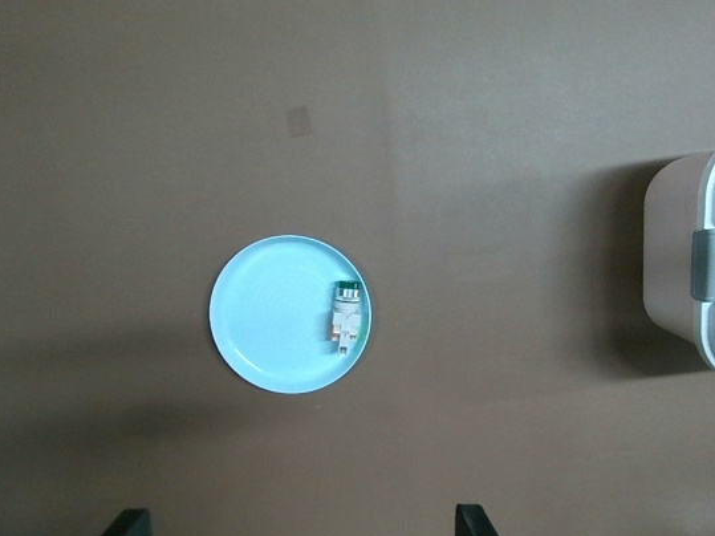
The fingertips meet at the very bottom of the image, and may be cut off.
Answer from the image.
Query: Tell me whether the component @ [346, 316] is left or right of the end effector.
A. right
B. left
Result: A
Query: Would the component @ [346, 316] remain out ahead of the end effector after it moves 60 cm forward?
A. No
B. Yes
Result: A
